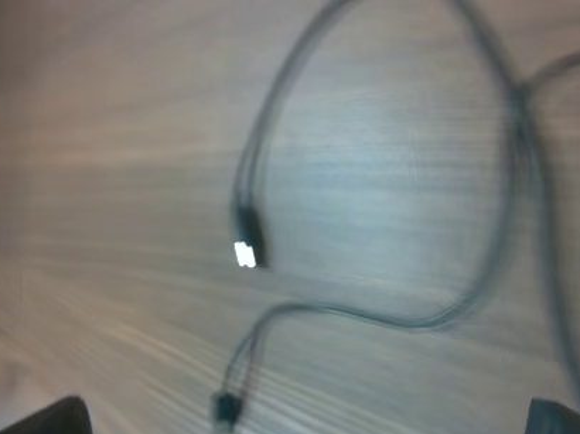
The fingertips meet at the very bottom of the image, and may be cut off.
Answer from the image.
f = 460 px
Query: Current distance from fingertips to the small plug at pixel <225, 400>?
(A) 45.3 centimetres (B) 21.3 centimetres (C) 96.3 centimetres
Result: B
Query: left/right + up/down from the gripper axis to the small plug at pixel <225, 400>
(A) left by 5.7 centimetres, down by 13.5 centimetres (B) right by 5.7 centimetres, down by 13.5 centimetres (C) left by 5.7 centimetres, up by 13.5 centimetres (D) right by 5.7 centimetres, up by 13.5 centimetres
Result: A
